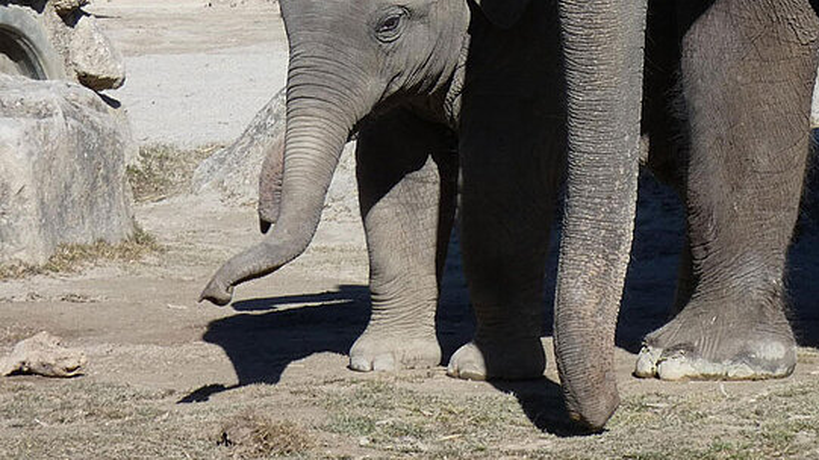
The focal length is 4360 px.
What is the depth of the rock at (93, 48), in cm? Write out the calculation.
Endpoints: (73, 25), (118, 88)
Real span: about 29.8 cm
Span in the image = sqrt((118 - 73)^2 + (88 - 25)^2) = 77 px
Depth = focal length * real span / span in the image = 4360 * 29.8 / 77 = 1687.4 cm
